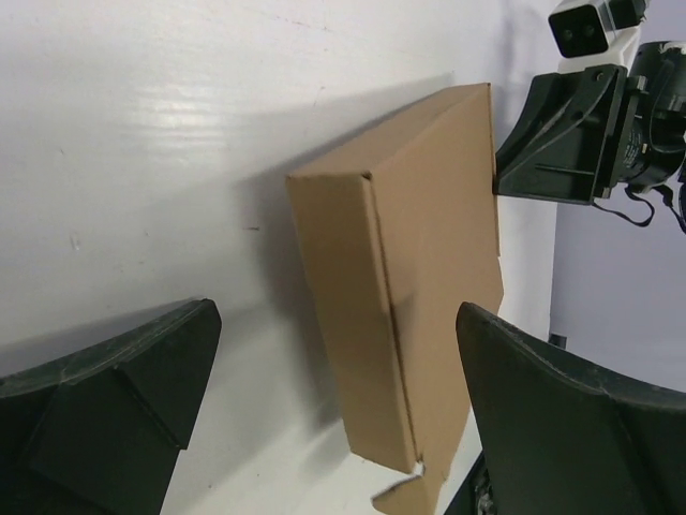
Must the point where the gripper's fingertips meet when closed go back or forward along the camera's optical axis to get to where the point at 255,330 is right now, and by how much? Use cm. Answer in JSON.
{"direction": "forward", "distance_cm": 2.5}

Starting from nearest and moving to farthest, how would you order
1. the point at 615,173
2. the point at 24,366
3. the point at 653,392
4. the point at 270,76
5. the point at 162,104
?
1. the point at 653,392
2. the point at 24,366
3. the point at 162,104
4. the point at 270,76
5. the point at 615,173

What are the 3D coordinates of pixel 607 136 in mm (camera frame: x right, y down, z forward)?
(192, -92, 307)

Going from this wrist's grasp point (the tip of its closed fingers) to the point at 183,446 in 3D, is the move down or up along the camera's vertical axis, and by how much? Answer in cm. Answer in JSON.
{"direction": "down", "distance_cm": 3.9}

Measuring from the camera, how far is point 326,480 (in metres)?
0.228

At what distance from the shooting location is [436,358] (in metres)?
0.193

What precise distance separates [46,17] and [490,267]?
269mm

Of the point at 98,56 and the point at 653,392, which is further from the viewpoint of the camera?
the point at 98,56

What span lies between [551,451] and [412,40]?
0.238m

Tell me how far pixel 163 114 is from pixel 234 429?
0.403 feet

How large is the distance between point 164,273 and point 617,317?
0.727 metres

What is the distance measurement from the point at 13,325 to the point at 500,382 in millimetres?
126

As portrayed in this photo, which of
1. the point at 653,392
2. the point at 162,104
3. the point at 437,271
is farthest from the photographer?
the point at 437,271

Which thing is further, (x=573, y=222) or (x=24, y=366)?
(x=573, y=222)

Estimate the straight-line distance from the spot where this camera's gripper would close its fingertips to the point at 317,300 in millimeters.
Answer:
9

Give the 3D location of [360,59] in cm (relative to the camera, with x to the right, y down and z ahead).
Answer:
(0.7, -10.2, 21.1)

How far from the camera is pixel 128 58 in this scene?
0.122m

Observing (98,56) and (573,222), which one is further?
(573,222)

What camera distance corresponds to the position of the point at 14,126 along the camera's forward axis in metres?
0.103

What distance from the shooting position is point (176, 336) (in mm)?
116

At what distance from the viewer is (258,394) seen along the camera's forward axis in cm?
18.0

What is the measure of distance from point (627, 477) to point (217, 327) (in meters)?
0.126

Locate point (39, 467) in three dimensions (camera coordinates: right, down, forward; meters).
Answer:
(-0.049, 0.033, 0.067)

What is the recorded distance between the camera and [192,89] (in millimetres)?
140

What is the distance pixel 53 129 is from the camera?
0.360ft

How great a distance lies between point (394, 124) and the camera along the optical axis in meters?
0.189

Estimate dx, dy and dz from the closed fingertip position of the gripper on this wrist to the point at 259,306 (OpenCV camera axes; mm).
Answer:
(-32, 2, 26)
